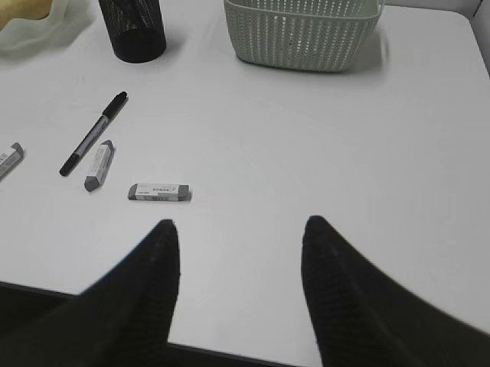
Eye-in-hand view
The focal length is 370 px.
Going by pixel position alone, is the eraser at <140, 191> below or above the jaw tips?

above

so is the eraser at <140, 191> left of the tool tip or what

yep

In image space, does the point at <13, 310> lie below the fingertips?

yep

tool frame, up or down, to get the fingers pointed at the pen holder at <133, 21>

up

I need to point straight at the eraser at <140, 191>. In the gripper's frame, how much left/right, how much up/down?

4.0 in to the left, 4.2 in down

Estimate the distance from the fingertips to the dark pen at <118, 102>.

15.4 in

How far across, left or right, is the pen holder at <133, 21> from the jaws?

5.1 in to the left

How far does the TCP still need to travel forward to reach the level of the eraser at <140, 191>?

9.6 in

